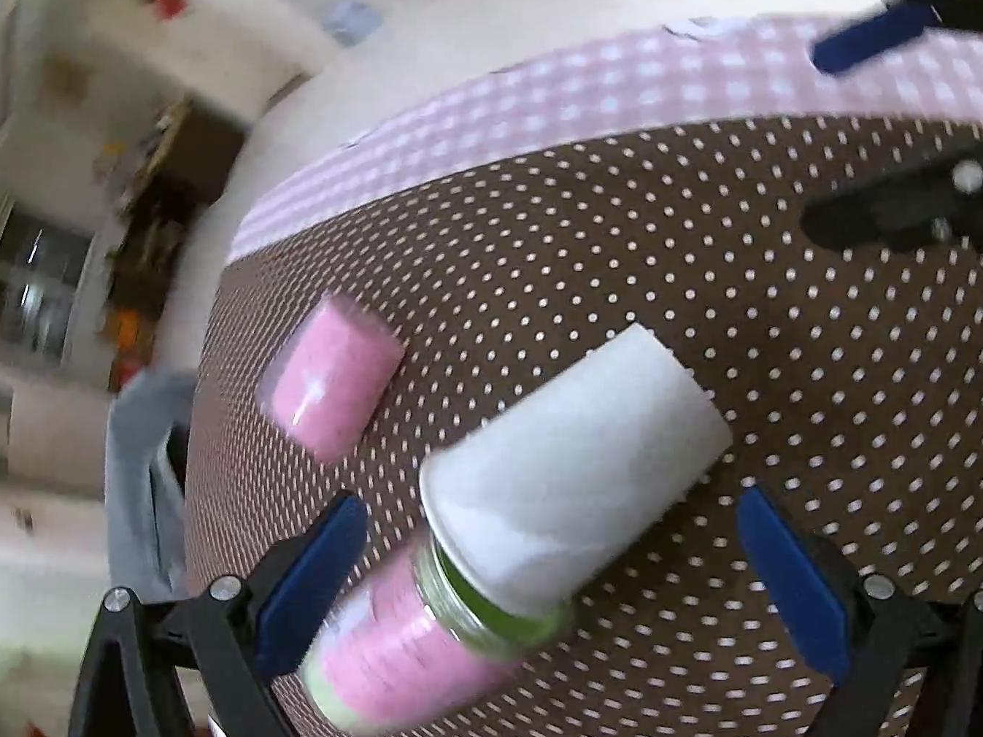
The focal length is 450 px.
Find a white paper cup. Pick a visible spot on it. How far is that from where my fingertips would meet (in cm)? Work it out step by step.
Where the fingertips would meet: pixel (547, 481), depth ~ 13.1 cm
White paper cup: pixel (544, 493), depth ~ 12.9 cm
Forward = object depth - fingertip depth = 12.9 - 13.1 = -0.2 cm
Right of the fingertips ~ -0.1 cm
Down from the fingertips ~ 0.3 cm
Total distance = sqrt(forward**2 + right**2 + down**2) = sqrt((-0.2)**2 + (-0.1)**2 + 0.3**2) = 0.4 cm
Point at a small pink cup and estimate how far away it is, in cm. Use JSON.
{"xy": [321, 387], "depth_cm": 21.8}
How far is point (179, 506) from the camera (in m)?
0.493
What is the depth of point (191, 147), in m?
2.262
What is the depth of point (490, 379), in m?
0.223
